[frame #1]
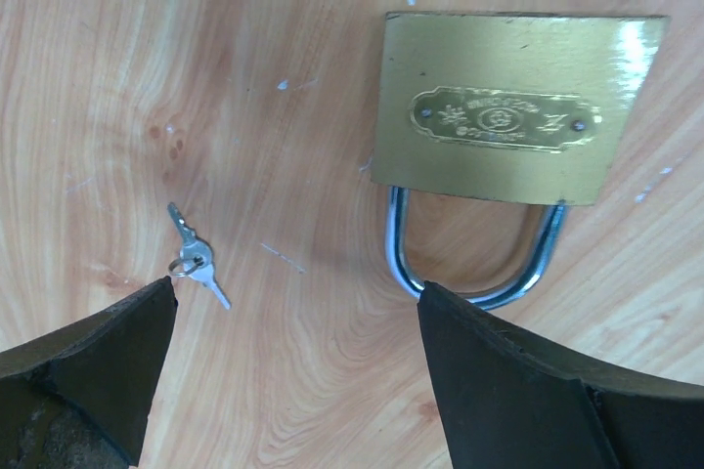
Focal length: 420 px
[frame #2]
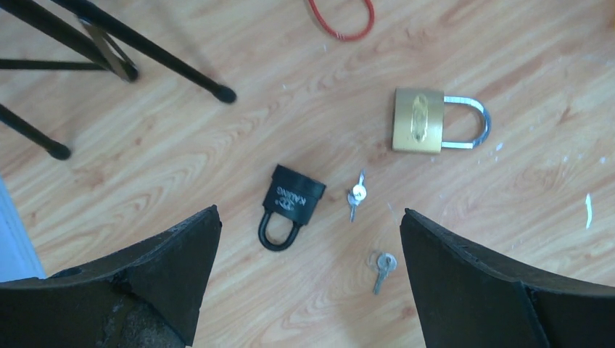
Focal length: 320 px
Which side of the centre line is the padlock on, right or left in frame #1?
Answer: Right.
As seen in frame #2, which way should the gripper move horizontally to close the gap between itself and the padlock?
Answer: Right.
